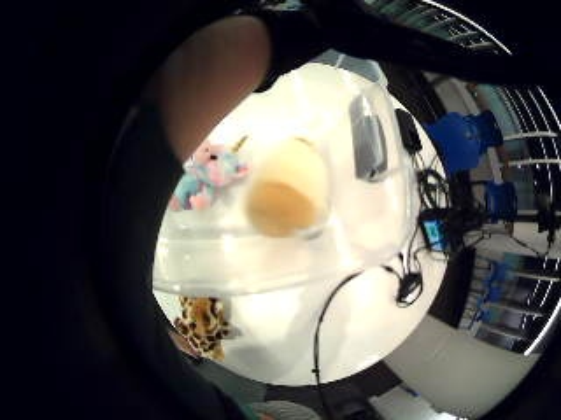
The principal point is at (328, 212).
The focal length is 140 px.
Input: In terms of distance from the camera, by what margin does the spot at pixel (437,254) exceed the spot at pixel (286,118)? No need to be exact. Reply in plain English.
Output: Roughly 222 millimeters farther from the camera.
Input: which is deeper the spot at pixel (433,294) or the spot at pixel (300,293)
Reply in plain English.
Output: The spot at pixel (433,294) sits farther back.
Input: What's the spatial distance between the spot at pixel (437,254) and the spot at pixel (416,170)? No need to be exact. Reply in plain English.
Output: It's about 302 millimeters.
Input: Estimate the camera's range to the spot at pixel (416,170). No need to be exact. Reply in plain English.
Output: I'd estimate 352 millimeters.
Input: How much distance lies between the spot at pixel (286,118) and the spot at pixel (300,293), point to point? No need to be exact. Reply in plain English.
Output: Approximately 306 millimeters.
Input: Quick one: depth of the spot at pixel (333,328)? No need to be exact. Reply in plain English.
Output: About 270 millimeters.
Input: Need depth of the spot at pixel (251,153) from the camera. No need to be exact. Reply in plain English.
Output: The depth is 161 millimeters.
